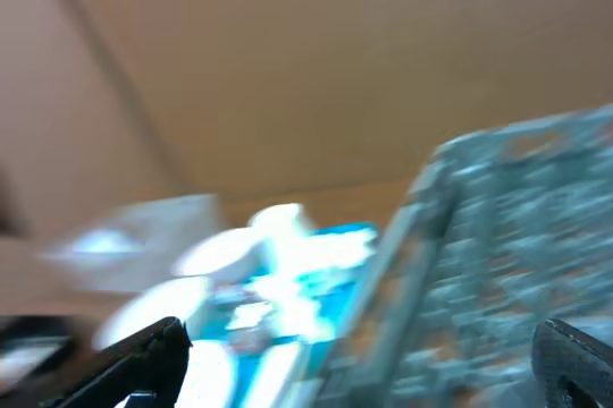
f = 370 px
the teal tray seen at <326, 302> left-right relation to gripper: Left
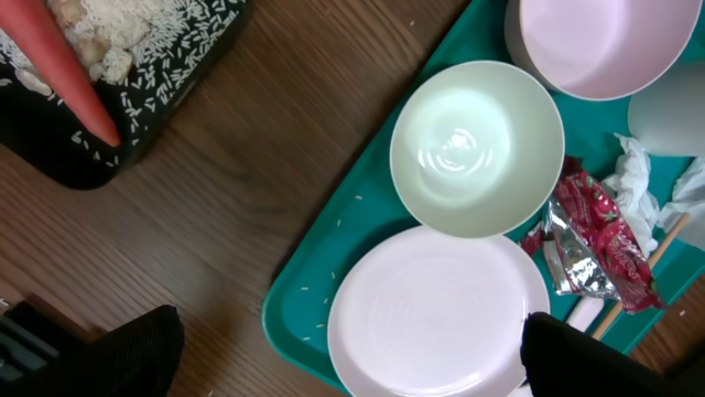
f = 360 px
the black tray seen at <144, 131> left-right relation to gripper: Left
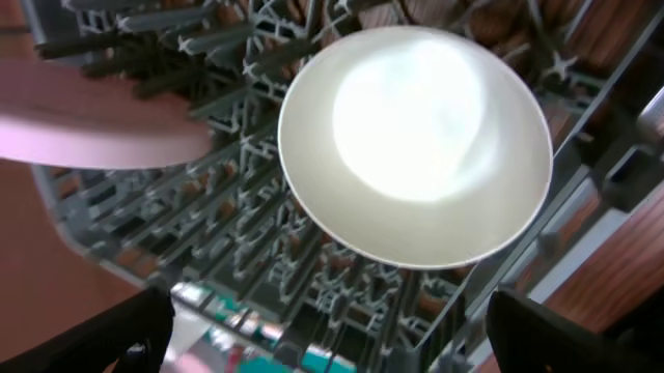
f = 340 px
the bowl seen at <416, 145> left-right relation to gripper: Right
